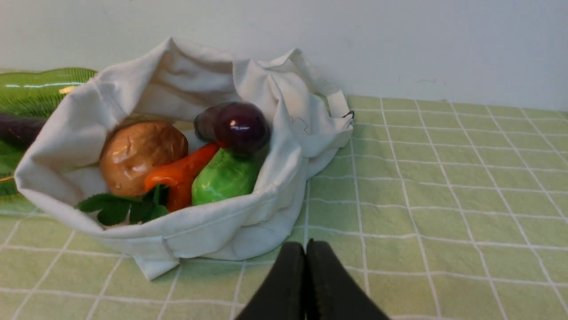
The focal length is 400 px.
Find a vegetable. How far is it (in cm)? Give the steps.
Pixel: (225, 180)
Edges: (194, 180), (260, 167)
Size in the image = sqrt((260 - 194)**2 + (180 - 167)**2) = 67 px
True size ~ 5.6 cm
Depth = focal length * true size / size in the image = 400 * 5.6 / 67 = 33.4 cm
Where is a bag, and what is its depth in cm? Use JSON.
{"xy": [188, 77], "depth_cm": 39.1}
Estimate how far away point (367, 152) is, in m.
0.47
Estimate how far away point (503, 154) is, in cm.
48.3
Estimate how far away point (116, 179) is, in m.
0.34
